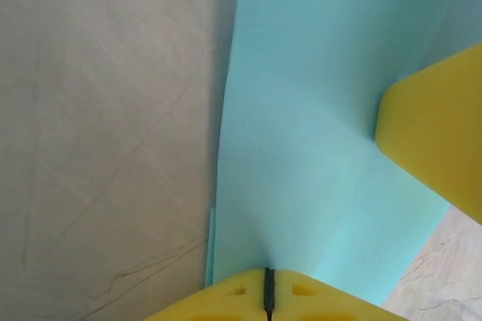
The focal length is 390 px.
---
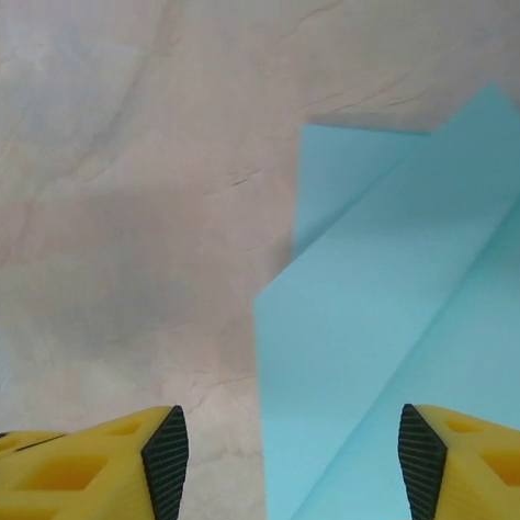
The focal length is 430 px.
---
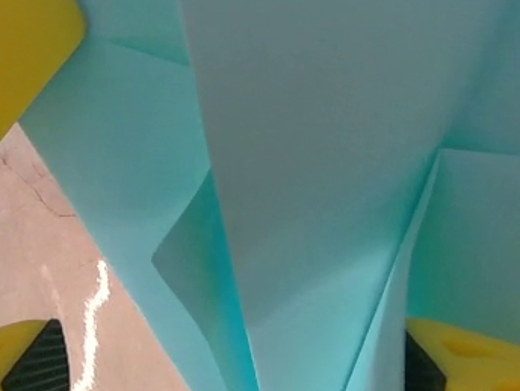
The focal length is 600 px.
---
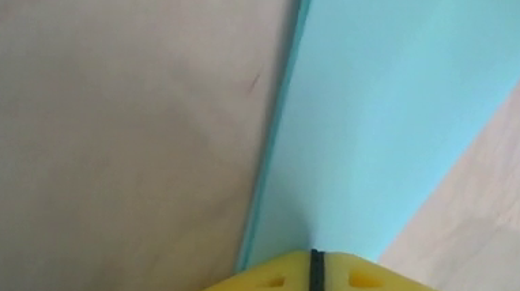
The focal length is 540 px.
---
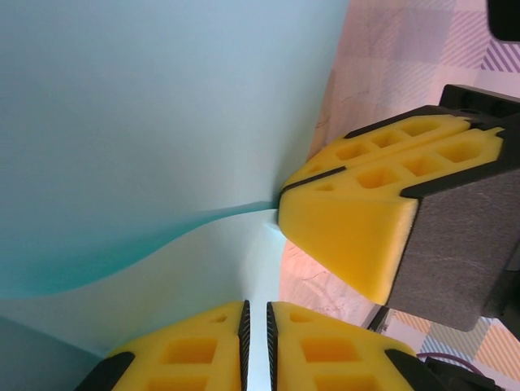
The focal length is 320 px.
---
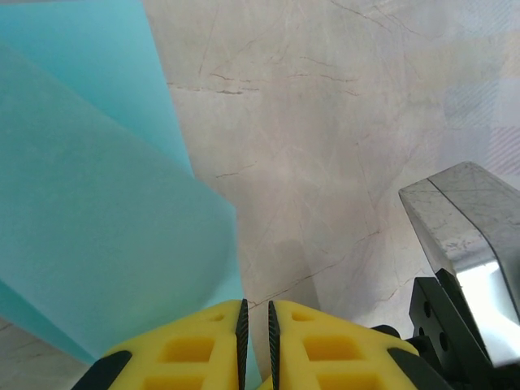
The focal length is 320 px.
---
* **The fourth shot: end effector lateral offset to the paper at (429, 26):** 0.9 in to the right
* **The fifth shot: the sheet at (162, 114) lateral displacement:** 0.7 in to the left
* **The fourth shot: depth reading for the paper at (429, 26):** 4.0 in
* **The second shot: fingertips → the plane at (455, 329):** 2.6 in
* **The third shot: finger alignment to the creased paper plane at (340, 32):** 0.6 in to the right and 1.9 in up
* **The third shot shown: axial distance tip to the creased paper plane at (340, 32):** 0.4 in
